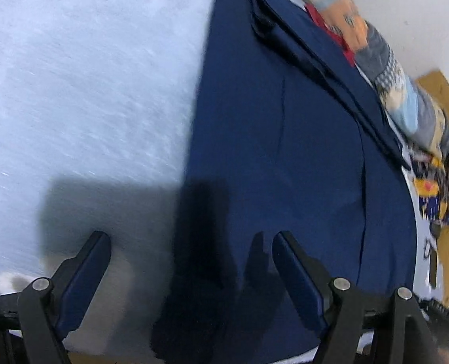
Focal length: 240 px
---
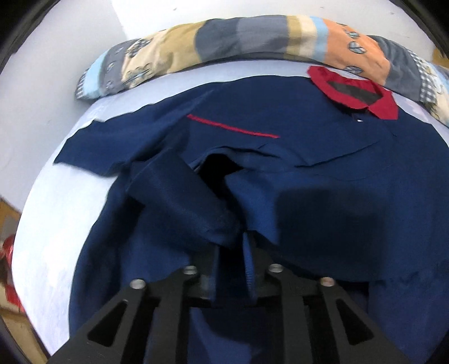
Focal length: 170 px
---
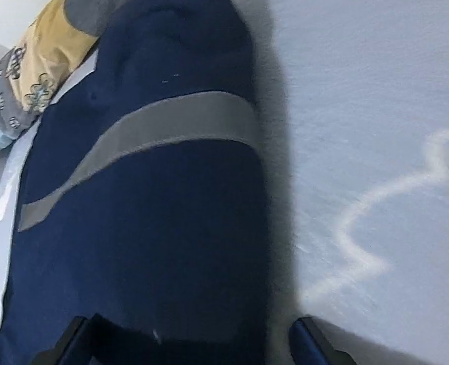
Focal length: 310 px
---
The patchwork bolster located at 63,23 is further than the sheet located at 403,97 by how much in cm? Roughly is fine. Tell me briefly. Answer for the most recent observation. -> The patchwork bolster located at 63,23 is farther by 34 cm.
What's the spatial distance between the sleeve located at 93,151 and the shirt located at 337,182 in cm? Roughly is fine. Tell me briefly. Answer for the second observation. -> Looks like 36 cm.
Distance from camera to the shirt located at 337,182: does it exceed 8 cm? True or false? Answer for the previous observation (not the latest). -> true
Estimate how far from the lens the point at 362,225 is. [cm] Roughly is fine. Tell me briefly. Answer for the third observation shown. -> Its depth is about 10 cm.
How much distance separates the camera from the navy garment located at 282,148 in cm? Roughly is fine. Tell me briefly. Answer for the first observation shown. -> The camera is 17 cm from the navy garment located at 282,148.
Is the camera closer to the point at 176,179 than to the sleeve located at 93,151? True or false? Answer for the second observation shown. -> true
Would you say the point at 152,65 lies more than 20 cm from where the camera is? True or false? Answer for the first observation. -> false
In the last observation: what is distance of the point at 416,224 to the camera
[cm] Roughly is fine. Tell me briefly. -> 9 cm from the camera.
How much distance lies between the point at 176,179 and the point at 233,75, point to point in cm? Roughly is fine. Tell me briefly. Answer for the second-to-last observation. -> Around 29 cm, point to point.
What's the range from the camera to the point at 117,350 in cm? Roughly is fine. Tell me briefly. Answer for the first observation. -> 8 cm.
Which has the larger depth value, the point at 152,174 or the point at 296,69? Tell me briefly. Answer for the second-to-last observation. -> The point at 296,69.
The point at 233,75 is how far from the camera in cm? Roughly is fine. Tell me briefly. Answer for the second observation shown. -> Close to 29 cm.
